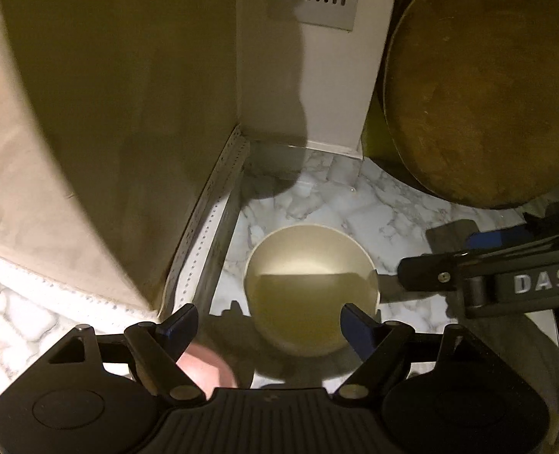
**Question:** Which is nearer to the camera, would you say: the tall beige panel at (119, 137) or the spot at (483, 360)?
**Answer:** spot at (483, 360)

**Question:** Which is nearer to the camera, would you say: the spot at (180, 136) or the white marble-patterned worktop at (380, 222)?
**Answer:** spot at (180, 136)

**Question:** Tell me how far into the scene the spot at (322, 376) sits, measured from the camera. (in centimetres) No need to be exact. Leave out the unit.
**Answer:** 23

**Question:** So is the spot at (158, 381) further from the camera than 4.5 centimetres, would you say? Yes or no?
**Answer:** Yes.

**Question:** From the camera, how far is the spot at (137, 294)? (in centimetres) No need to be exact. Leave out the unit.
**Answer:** 16

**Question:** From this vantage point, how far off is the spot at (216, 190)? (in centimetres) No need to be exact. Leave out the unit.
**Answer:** 27

